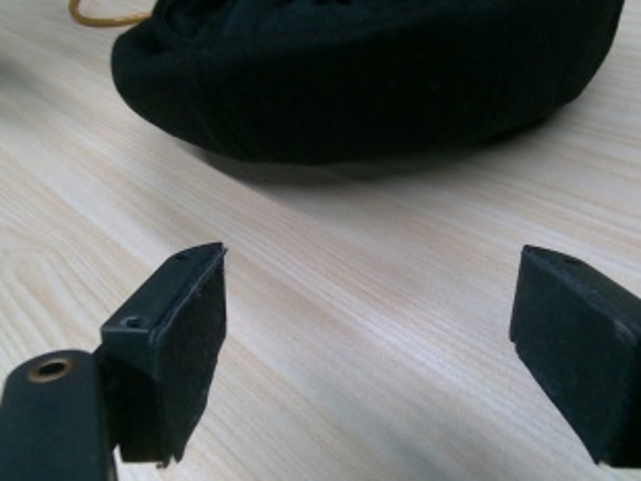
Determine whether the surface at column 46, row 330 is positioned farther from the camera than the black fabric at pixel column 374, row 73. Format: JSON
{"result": true}
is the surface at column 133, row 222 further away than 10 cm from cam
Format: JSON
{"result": true}
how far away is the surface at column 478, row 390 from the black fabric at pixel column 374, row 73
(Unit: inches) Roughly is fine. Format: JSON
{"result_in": 4}
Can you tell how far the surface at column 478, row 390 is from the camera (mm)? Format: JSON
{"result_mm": 136}
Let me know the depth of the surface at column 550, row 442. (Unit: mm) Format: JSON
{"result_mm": 123}
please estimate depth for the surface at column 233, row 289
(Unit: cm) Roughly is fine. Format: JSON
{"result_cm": 18}
